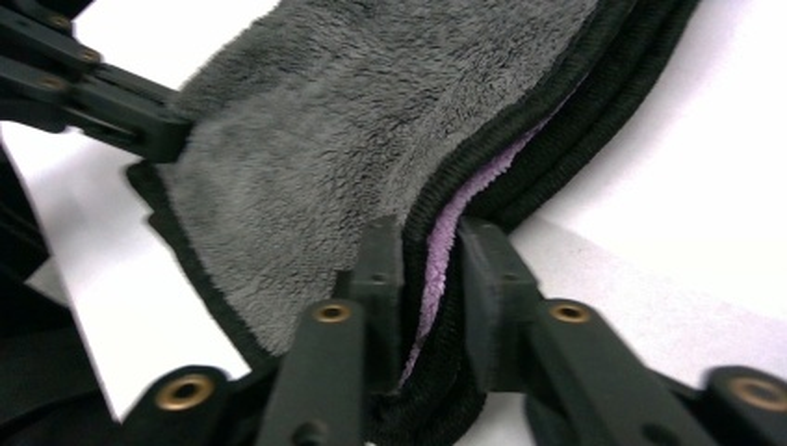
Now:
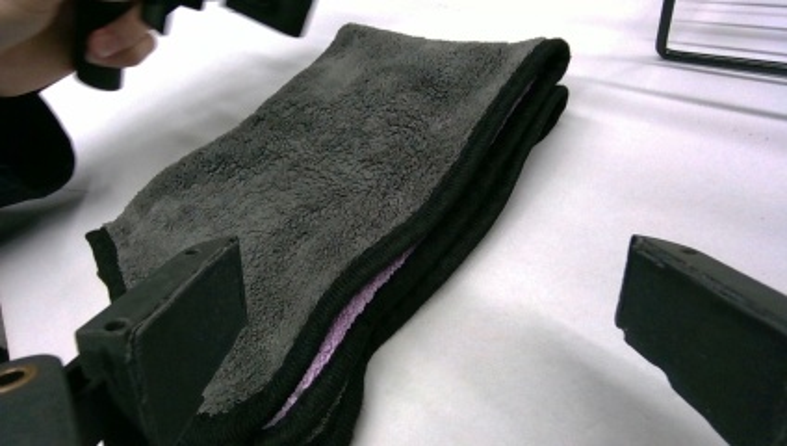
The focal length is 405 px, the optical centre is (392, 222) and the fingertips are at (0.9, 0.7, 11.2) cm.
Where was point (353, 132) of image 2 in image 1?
[435, 19]
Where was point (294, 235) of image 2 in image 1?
[384, 156]
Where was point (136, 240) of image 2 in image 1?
[185, 175]
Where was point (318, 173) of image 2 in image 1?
[396, 76]
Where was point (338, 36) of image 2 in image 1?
out of view
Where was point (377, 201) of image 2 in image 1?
[475, 85]
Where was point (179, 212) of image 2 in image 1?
[222, 136]
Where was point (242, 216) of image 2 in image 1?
[308, 138]
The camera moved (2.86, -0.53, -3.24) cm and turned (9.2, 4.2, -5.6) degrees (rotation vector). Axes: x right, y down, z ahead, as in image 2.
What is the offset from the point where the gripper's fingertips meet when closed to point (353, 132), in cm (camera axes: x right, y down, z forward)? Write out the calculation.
Same point in image 1: (435, 19)
Lens distortion: small
With the camera's turn undone = (435, 19) rotated by (-9.2, -4.2, 5.6) degrees = (419, 99)
Parallax in x = 419 - 353 = 66 px
Pixels from centre = 419 - 392 = 27 px
Depth = (focal length * move right - pixels from centre * move ahead) / parallax = (405 * 2.86 - 27 * (-3.24)) / 66 = (1158.3 - (-87.48)) / 66 = 1245.78 / 66 = 18.9 cm
Right of the camera = (x - centre x) * depth / focal length = (353 - 392) * 18.9 / 405 = -1.8 cm
Down from the camera = (y - centre y) * depth / focal length = (132 - 222) * 18.9 / 405 = -4.2 cm
Offset = (right, down, depth) - fingertips = (-1.8, -4.2, 18.9) - (0.9, 0.7, 11.2) = (-2.7, -4.9, 7.7) cm
Between the fingers? no
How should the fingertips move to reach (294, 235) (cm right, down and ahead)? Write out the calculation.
Same point in image 1: (384, 156)
Lens distortion: small
With the camera's turn undone = (384, 156) rotated by (-9.2, -4.2, 5.6) degrees = (358, 220)
Parallax in x = 358 - 294 = 64 px
Pixels from centre = 358 - 392 = -34 px
Depth = (focal length * move right - pixels from centre * move ahead) / parallax = (405 * 2.86 - (-34) * (-3.24)) / 64 = (1158.3 - 110.16) / 64 = 1048.14 / 64 = 16.4 cm
Right of the camera = (x - centre x) * depth / focal length = (294 - 392) * 16.4 / 405 = -4.0 cm
Down from the camera = (y - centre y) * depth / focal length = (235 - 222) * 16.4 / 405 = 0.5 cm
Offset = (right, down, depth) - fingertips = (-4.0, 0.5, 16.4) - (0.9, 0.7, 11.2) = (-4.9, -0.2, 5.2) cm
Between the fingers? no
